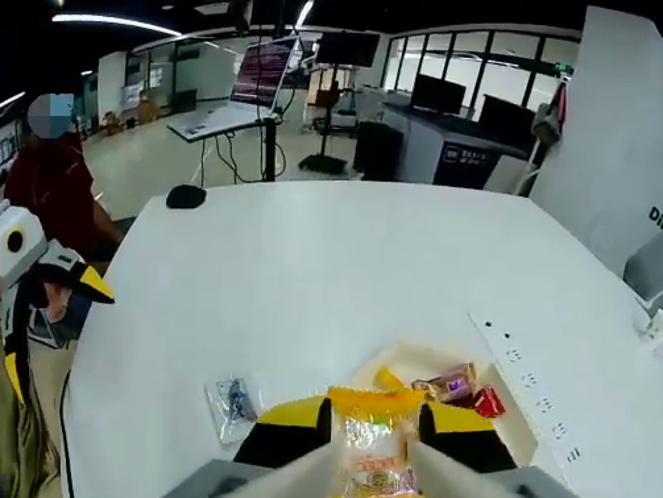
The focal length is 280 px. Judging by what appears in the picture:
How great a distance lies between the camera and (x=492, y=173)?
200.2cm

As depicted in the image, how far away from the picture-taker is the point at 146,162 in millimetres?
2873

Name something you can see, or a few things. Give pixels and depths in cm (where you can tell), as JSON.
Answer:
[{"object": "seated person", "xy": [53, 170]}, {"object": "clear packet", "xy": [230, 403]}, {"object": "power strip", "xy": [527, 387], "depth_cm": 24.9}, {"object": "orange snack packet", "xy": [374, 470], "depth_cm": 9.6}]

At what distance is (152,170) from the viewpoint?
2.657 meters

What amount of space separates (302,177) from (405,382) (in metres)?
2.473

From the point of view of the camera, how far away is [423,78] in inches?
87.29

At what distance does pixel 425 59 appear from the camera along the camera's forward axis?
13.934 feet

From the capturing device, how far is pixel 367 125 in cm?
248.6

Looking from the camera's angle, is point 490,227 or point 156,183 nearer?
point 490,227

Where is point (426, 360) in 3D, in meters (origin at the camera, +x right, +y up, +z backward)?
(0.099, -0.118, -0.267)

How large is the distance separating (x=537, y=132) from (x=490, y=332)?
237.4 cm

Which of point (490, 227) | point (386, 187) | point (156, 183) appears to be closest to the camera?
point (490, 227)

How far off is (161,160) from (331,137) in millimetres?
2311

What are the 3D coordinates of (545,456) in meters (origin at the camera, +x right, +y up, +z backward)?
(0.227, -0.226, -0.171)

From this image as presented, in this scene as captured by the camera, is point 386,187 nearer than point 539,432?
No

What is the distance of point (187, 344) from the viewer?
11.07 inches

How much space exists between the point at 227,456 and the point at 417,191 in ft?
2.207

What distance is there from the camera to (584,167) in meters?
1.494
